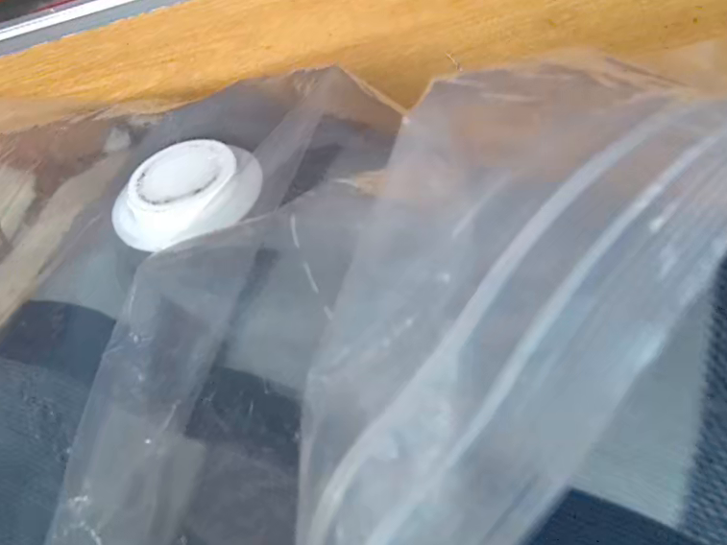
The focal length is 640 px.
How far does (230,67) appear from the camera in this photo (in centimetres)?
45.1

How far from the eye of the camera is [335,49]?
0.453 m

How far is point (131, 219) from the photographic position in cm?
23.8

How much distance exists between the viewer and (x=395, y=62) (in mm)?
447

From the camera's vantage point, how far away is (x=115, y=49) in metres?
0.461

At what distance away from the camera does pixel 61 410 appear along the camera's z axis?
7.67 inches

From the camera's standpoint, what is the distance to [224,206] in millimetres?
228

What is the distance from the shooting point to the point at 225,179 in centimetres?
23.8
